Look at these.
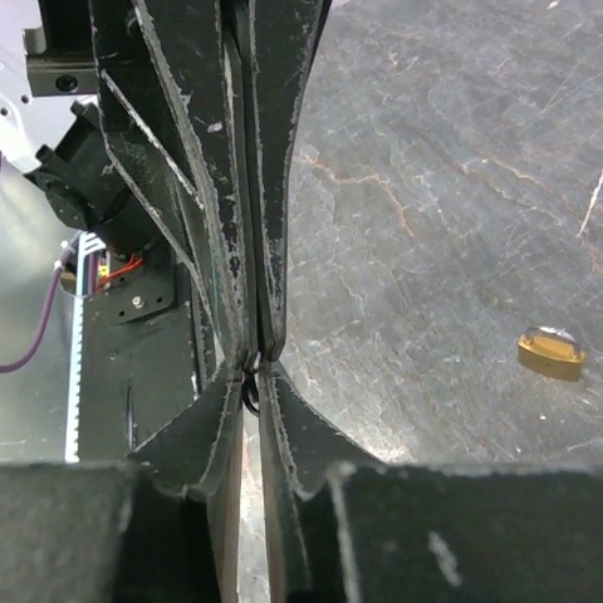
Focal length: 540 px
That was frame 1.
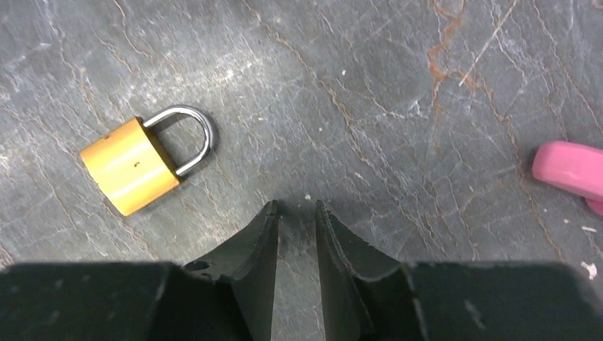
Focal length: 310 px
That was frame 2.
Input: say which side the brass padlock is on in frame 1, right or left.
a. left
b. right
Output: b. right
